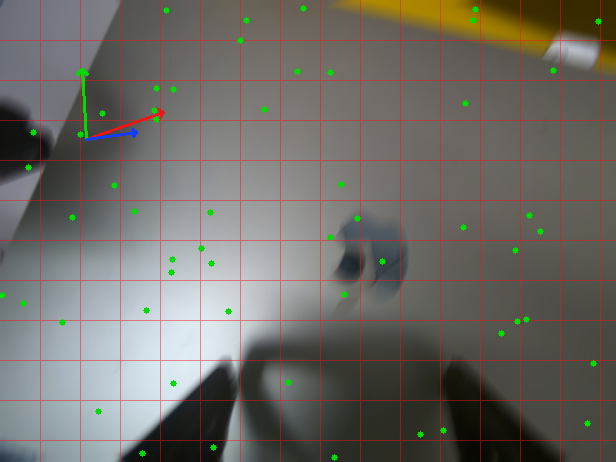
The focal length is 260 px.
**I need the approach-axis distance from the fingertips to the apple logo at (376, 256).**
I'd say 2.6 cm.

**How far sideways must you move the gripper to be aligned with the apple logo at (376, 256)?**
Around 1.5 cm to the right.

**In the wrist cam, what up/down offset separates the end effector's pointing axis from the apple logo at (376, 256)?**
Target offset 3.2 cm up.

